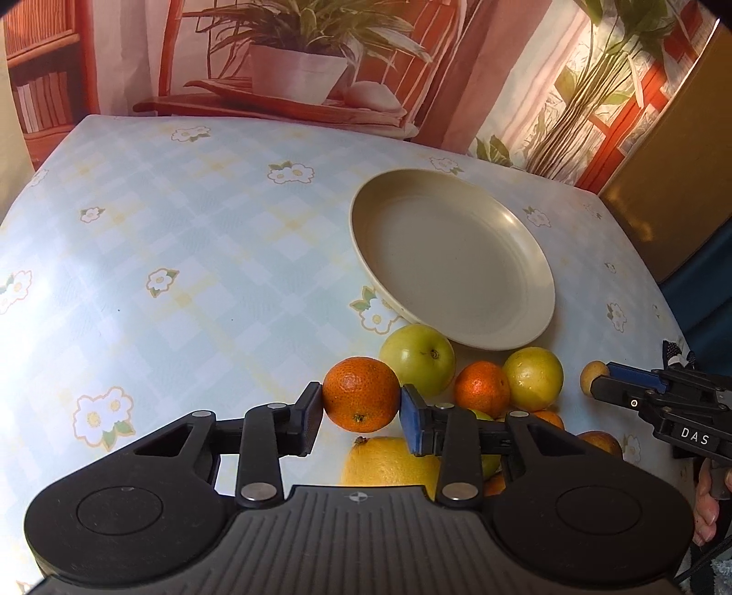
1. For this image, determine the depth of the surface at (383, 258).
I'd estimate 26.4 centimeters.
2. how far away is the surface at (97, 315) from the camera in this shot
Close to 18.3 centimeters.
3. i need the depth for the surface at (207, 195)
Close to 26.4 centimeters.
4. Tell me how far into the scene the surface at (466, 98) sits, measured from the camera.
Roughly 46.4 centimeters from the viewpoint.
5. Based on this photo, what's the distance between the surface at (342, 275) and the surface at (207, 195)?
Approximately 14.0 centimeters.
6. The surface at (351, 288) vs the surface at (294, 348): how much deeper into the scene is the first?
The surface at (351, 288) is farther by 3.6 centimeters.
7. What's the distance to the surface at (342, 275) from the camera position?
Roughly 25.4 centimeters from the viewpoint.
